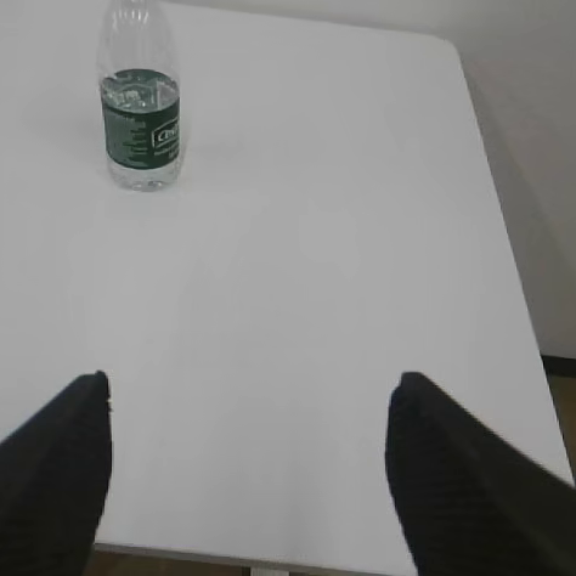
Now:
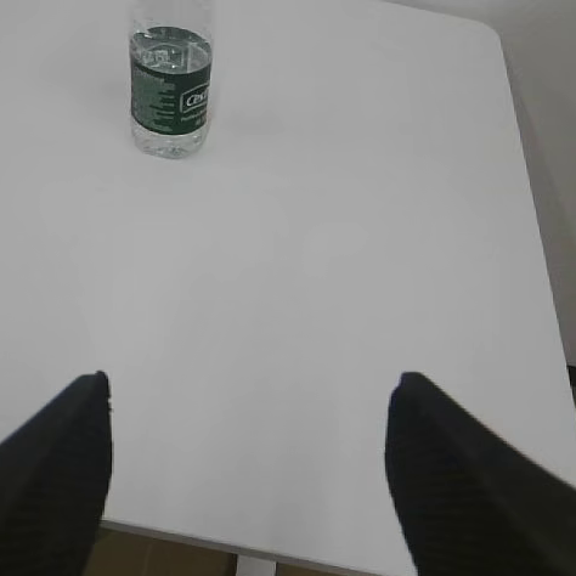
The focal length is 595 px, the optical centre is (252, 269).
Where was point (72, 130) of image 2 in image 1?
[51, 174]
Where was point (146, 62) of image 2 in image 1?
[117, 104]
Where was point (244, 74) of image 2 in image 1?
[213, 105]
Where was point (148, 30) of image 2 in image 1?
[116, 75]
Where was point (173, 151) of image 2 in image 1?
[150, 184]
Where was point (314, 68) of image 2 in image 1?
[279, 94]
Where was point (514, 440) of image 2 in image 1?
[502, 430]
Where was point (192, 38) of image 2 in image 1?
[159, 77]
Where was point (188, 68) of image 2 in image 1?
[159, 106]
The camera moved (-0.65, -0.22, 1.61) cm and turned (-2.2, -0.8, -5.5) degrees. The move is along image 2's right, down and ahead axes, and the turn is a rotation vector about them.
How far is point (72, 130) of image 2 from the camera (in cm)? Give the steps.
In image 1: (51, 174)
Lens distortion: small
With the camera's turn undone = (51, 174) rotated by (2.2, 0.8, 5.5) degrees = (70, 132)
Parallax in x = 70 − 72 = -2 px, too small to triangulate
Depth by eye ≈ 47.7 cm
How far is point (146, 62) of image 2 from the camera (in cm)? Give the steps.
In image 1: (117, 104)
Lens distortion: small
With the camera's turn undone = (117, 104) rotated by (2.2, 0.8, 5.5) degrees = (142, 68)
Parallax in y = 68 − 62 = 6 px, too small to triangulate
Depth by eye ≈ 41.4 cm
